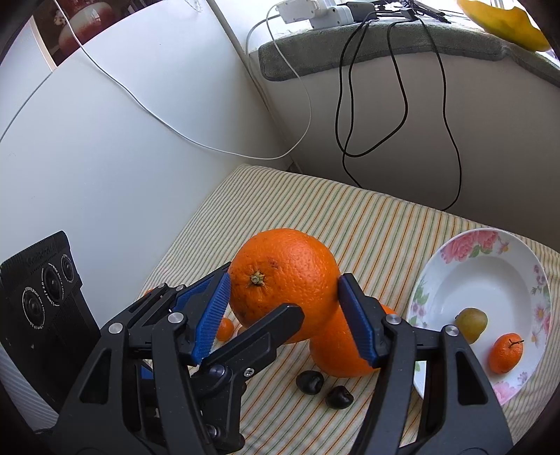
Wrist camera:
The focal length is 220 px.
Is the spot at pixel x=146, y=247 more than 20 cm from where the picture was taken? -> Yes.
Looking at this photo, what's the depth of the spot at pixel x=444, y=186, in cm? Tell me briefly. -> Seen from the camera, the spot at pixel x=444, y=186 lies at a depth of 31.8 cm.
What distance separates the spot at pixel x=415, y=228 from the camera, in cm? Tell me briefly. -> The spot at pixel x=415, y=228 is at a depth of 21.0 cm.
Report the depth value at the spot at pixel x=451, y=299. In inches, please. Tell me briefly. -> Along the camera's viewing axis, the spot at pixel x=451, y=299 is 5.7 in out.
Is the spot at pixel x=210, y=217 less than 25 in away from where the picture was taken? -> Yes.
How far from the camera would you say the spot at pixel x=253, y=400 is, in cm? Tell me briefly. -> The z-distance from the camera to the spot at pixel x=253, y=400 is 16.4 cm.
